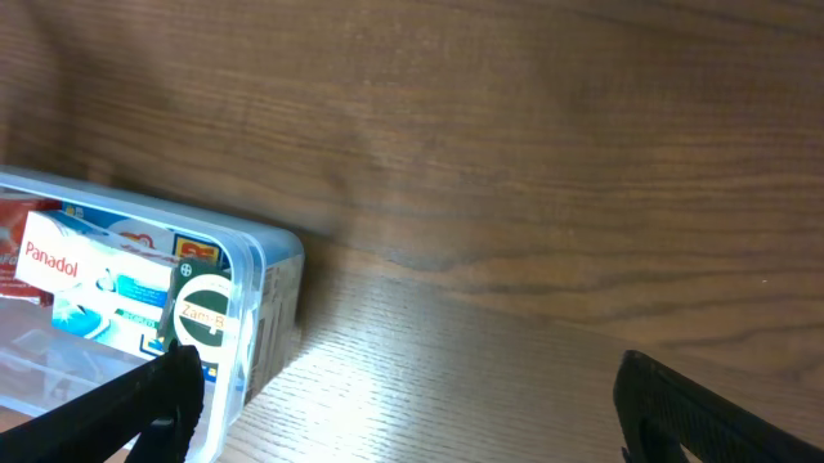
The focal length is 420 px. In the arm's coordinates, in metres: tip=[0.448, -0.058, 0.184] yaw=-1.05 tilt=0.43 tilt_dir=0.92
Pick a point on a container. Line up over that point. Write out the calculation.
Container: pixel (56, 364)
Spot straight below the gripper: (458, 270)
Offset right in the picture ~ -0.309 m
Offset up in the picture ~ -0.081 m
Picture right, in the arm's axes = (cos(yaw), sin(yaw)) = (cos(-1.05), sin(-1.05)) = (0.498, -0.867)
Picture up, in the arm's axes = (-sin(yaw), cos(yaw)) = (0.867, 0.498)
Move = offset right * picture right + offset up * picture up = -0.309 * (0.498, -0.867) + (-0.081) * (0.867, 0.498) = (-0.224, 0.228) m
New position = tip + move = (0.448, -0.058) + (-0.224, 0.228) = (0.224, 0.170) m
Length of the move = sqrt((-0.224)**2 + 0.228**2) = 0.320 m
Lined up before moving (within 0.02 m)? 0.320 >= 0.02, so no
